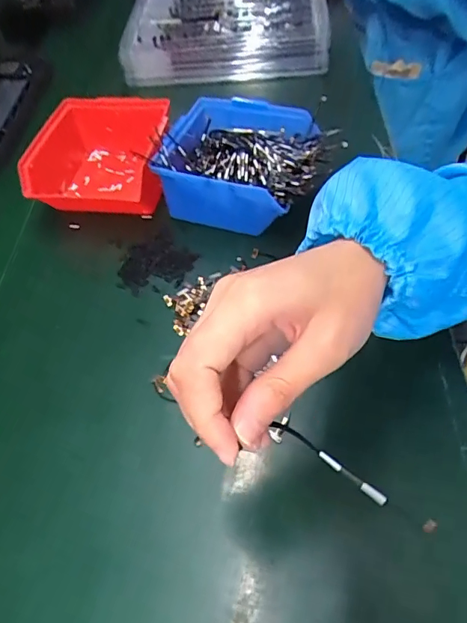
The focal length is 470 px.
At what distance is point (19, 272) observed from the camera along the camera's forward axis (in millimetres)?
448

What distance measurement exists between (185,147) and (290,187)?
0.431 ft

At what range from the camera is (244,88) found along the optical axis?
0.669 meters

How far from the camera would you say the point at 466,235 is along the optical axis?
23.4 centimetres

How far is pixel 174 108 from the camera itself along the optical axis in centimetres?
71.7

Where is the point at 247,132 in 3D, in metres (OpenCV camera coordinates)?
(0.014, -0.181, 0.471)

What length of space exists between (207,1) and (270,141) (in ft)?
1.299

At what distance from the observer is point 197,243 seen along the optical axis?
0.450 meters

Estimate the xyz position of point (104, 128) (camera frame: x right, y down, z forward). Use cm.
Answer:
(-14.6, -20.7, 52.5)

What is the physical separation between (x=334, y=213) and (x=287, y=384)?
10.0cm

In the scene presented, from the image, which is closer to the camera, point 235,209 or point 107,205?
point 235,209

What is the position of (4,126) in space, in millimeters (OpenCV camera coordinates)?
(-288, -234, 587)

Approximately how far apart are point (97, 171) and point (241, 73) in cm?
27.2

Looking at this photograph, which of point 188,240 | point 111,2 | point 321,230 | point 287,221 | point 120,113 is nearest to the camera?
point 321,230

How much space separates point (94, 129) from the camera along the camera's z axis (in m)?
0.529

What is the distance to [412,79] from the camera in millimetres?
789

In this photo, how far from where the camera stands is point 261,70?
64.8 cm

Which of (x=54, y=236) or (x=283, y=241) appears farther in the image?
(x=54, y=236)

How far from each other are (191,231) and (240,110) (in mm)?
135

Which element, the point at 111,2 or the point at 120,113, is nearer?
the point at 120,113

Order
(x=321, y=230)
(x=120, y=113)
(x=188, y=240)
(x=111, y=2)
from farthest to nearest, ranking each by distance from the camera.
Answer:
(x=111, y=2), (x=120, y=113), (x=188, y=240), (x=321, y=230)

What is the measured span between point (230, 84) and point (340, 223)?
522 mm

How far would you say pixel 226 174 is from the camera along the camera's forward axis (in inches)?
17.17
